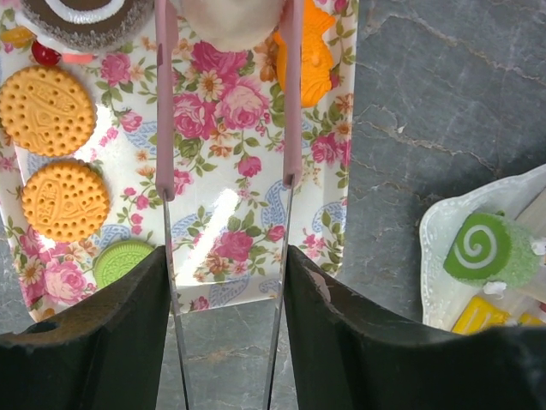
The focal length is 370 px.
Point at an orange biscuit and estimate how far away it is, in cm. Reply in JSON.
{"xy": [45, 102], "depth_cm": 19.4}
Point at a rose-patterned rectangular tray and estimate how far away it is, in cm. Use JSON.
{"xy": [229, 94], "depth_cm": 22.6}
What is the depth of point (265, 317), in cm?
29.0
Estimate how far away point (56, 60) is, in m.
0.19
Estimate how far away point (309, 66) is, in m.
0.21
